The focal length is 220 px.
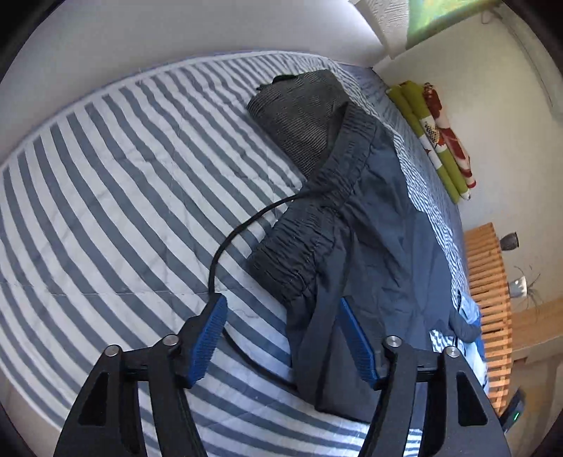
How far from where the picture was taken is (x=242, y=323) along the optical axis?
0.149 meters

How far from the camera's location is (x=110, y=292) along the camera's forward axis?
0.101 m

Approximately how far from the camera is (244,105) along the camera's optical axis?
216mm

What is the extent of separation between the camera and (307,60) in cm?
38.3

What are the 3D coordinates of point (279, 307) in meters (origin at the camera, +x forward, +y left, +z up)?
(0.170, 0.002, -0.055)

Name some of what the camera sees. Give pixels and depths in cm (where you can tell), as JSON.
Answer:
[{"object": "striped bed cover", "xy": [123, 193], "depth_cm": 12.1}, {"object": "black drawstring", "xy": [239, 229], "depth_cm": 16.9}, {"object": "gathered elastic waistband", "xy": [299, 246]}, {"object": "folded grey garment", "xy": [299, 109], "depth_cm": 22.1}]

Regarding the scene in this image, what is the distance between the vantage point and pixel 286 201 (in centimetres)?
20.5

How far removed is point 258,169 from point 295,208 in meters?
0.052

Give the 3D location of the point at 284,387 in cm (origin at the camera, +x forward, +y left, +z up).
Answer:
(14.9, -0.2, -12.1)

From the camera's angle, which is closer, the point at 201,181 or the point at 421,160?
the point at 201,181

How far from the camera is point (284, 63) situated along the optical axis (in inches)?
12.24

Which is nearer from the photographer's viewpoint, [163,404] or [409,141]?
[163,404]

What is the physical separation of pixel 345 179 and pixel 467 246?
147.2 centimetres

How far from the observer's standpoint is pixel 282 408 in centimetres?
14.1

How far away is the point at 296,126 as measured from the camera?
0.725 ft

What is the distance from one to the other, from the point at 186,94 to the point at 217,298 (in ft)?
0.677

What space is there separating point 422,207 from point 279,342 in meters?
0.531

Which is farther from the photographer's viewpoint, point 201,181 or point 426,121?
point 426,121
